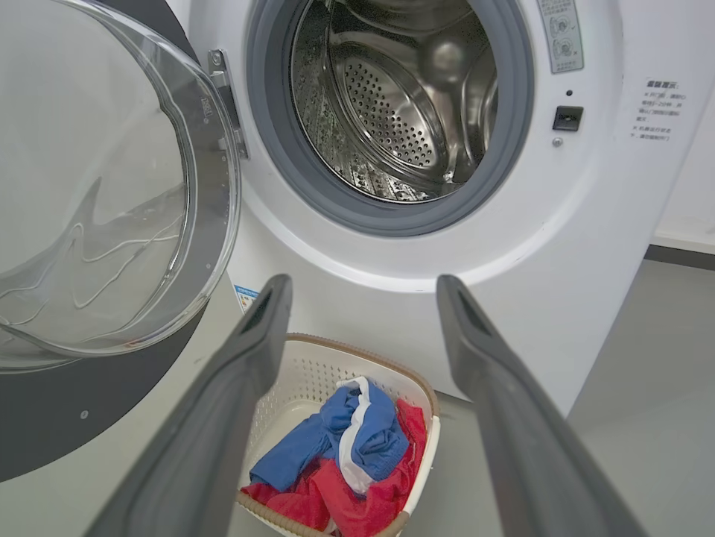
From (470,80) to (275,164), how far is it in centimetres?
42.4

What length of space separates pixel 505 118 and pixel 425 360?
379 millimetres

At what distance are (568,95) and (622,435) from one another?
0.542m

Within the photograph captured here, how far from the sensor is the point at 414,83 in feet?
2.389

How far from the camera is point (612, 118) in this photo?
31.0cm

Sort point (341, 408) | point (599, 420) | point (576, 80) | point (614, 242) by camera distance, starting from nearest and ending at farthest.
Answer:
point (576, 80) < point (614, 242) < point (341, 408) < point (599, 420)

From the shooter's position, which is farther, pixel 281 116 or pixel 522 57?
pixel 281 116

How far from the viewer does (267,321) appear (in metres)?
0.091

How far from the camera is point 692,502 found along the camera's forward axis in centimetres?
48.8

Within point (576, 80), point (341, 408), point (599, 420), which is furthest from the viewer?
point (599, 420)

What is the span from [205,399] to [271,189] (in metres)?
0.505

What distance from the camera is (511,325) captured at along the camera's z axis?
1.561ft

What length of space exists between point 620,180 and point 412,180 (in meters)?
0.534

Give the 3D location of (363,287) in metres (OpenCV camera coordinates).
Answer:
(0.007, 0.028, 0.553)

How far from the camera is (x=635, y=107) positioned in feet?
0.959

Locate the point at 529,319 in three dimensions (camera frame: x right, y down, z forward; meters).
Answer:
(0.214, 0.064, 0.459)

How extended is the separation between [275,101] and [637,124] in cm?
40.6

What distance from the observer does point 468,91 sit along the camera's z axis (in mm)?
699

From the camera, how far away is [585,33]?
0.961 feet

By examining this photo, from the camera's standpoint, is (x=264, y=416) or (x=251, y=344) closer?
(x=251, y=344)

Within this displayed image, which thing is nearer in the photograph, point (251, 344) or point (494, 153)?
point (251, 344)

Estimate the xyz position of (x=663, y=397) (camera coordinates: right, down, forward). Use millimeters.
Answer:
(525, 222, 617)

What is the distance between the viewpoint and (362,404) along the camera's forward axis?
1.553ft
